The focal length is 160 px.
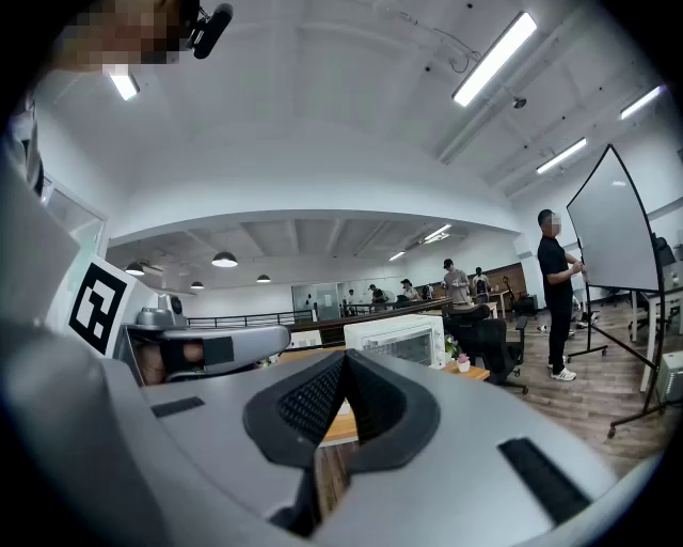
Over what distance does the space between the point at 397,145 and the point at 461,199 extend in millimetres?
1409

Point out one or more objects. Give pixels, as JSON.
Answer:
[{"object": "toaster oven", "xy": [397, 341]}]

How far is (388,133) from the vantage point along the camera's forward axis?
2.02 m

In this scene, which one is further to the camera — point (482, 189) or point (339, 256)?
point (339, 256)

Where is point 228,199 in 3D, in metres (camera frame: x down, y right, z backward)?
(-0.758, -1.220, -1.394)

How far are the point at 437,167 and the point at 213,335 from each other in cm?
337.0

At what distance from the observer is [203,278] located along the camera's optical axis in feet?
16.15

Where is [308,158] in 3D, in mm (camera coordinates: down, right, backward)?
(-1364, -442, -1696)

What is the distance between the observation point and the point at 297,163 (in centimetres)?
164.7

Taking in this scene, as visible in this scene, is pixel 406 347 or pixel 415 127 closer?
pixel 406 347

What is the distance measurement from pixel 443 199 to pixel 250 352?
2864 mm

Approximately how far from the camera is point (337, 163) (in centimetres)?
178.6

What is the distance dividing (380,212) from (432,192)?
1.07m

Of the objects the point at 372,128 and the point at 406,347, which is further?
the point at 372,128

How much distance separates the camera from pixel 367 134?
6.630 feet

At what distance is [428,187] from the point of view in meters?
2.14

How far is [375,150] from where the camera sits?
6.572 ft

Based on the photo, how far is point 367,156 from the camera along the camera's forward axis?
1.94 metres
